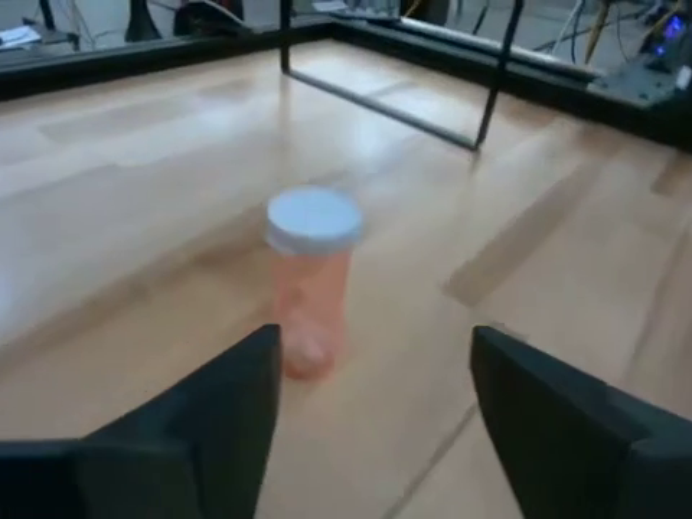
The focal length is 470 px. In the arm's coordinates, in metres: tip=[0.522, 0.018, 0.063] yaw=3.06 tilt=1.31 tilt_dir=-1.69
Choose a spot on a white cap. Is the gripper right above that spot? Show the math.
White cap: at (315, 216)
Spot straight below the gripper: (344, 463)
Offset right in the picture ≈ -0.019 m
Offset up in the picture ≈ 0.031 m
Picture right, in the arm's axes = (cos(yaw), sin(yaw)) = (cos(3.06), sin(3.06)) = (-0.997, 0.082)
Picture up, in the arm's axes = (-sin(yaw), cos(yaw)) = (-0.082, -0.997)
Move = offset right · picture right + offset up · picture up = -0.019 · (-0.997, 0.082) + 0.031 · (-0.082, -0.997) = (0.016, -0.032) m
Goal = tip + move = (0.522, 0.018) + (0.016, -0.032) = (0.538, -0.014) m
Distance to move = √(0.016² + (-0.032)²) = 0.036 m
Lined up (within 0.02 m)? 0.036 ≥ 0.02, so no
